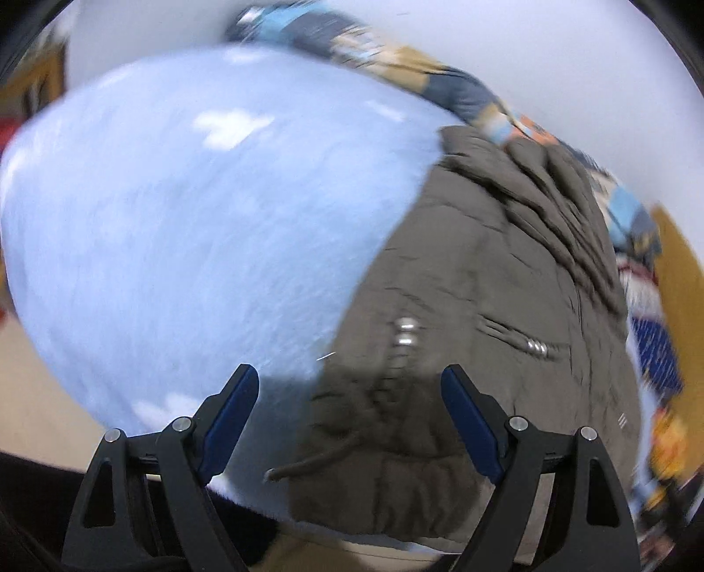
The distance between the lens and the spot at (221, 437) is 6.7 centimeters.
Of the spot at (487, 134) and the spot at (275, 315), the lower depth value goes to the spot at (275, 315).
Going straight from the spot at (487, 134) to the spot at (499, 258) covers 59.6 centimeters.
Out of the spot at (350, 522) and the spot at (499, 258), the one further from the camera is the spot at (499, 258).
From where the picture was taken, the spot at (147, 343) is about 12.4 centimeters away.
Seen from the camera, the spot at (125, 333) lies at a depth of 12.0 centimeters.
